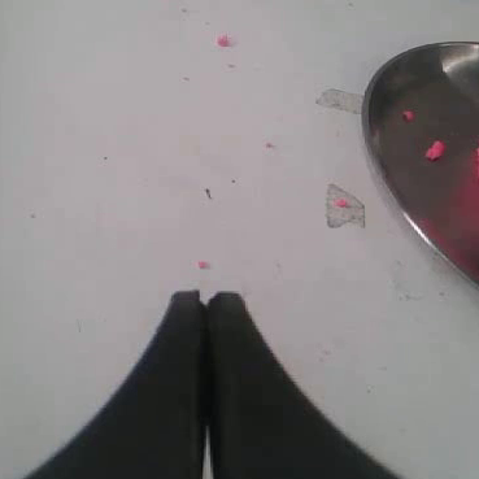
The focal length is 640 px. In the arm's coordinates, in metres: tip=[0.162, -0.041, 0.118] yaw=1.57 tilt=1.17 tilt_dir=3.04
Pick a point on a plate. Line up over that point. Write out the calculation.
Plate: pixel (464, 90)
Going straight down, the gripper lands: below the picture
Error right in the picture ≈ 0.208 m
Error up in the picture ≈ 0.281 m
Picture right, in the arm's axes = (cos(yaw), sin(yaw)) = (cos(1.57), sin(1.57)) = (0.001, 1.000)
Picture up, in the arm's axes = (-sin(yaw), cos(yaw)) = (-1.000, 0.001)
Move = error right · picture right + error up · picture up = 0.208 · (0.001, 1.000) + 0.281 · (-1.000, 0.001) = (-0.281, 0.208) m
Target = tip + move = (0.162, -0.041) + (-0.281, 0.208) = (-0.119, 0.167) m
Distance to move = √((-0.281)² + 0.208²) = 0.350 m
Lined up before the move (within 0.02 m)? 0.350 ≥ 0.02, so no
